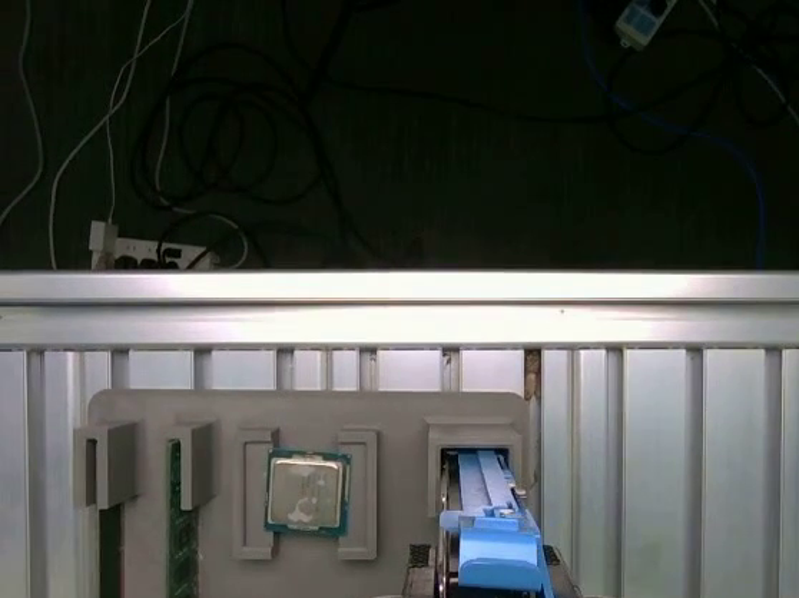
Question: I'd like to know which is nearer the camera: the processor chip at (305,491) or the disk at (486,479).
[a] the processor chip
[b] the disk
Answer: [b]

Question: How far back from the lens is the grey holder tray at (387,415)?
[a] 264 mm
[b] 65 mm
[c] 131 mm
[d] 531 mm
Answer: [a]

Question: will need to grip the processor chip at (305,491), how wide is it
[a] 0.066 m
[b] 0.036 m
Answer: [b]

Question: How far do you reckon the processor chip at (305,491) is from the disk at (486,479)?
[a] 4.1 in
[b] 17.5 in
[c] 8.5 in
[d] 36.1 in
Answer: [a]

